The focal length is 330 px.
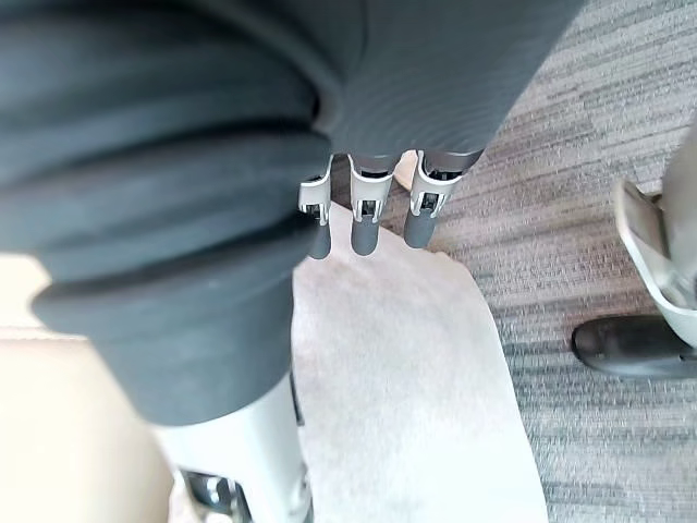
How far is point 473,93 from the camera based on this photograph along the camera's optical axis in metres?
0.07

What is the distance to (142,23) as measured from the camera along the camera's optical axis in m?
0.04

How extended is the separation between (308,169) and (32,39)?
0.04 metres

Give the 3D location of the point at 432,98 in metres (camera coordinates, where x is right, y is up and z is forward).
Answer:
(0.020, 0.039, 0.072)

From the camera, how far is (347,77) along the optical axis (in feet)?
0.20

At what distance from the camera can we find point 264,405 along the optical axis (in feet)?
0.23

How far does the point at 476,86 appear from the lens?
71mm

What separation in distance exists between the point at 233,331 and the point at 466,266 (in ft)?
1.38

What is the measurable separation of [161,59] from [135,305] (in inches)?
1.41

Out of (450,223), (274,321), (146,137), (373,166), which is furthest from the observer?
(450,223)

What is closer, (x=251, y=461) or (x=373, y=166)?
(x=251, y=461)

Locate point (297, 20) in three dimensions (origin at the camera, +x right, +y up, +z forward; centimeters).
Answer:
(-0.6, 3.7, 4.7)

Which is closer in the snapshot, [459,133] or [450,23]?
[450,23]

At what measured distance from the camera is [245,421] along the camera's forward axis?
0.226ft

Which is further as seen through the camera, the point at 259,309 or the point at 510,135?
the point at 510,135

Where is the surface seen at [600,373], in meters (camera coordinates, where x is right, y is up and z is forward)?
(0.287, -0.108, 0.364)

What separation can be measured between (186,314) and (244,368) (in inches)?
0.67

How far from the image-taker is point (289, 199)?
0.208 ft

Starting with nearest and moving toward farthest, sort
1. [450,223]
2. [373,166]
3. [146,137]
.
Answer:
1. [146,137]
2. [373,166]
3. [450,223]

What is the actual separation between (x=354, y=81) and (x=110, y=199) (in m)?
0.05

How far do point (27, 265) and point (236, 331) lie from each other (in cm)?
22.5

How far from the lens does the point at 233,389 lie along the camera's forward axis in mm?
66

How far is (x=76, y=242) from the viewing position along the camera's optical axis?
50 millimetres
